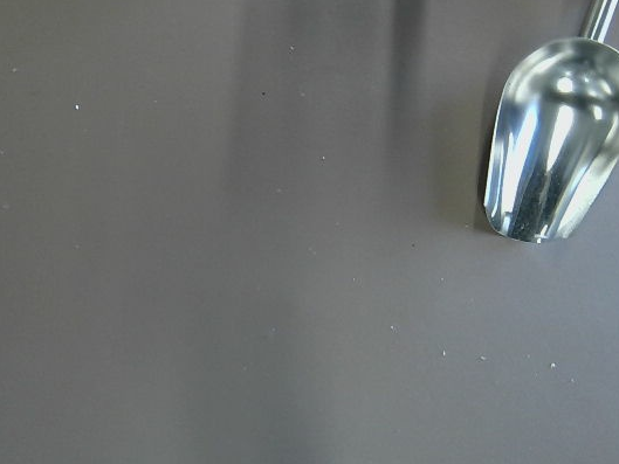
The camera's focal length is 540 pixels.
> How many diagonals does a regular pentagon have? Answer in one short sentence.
A regular pentagon has five diagonals.
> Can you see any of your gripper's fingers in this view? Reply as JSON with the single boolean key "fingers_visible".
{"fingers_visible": false}
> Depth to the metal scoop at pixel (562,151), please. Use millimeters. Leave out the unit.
386
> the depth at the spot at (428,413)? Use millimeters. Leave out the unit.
400
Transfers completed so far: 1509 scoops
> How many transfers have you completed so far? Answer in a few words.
1509 scoops
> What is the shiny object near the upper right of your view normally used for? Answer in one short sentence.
It is normally used for scooping up and transferring loose things such as grains, powder or ice.
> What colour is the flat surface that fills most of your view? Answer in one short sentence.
The surface is dark grey.
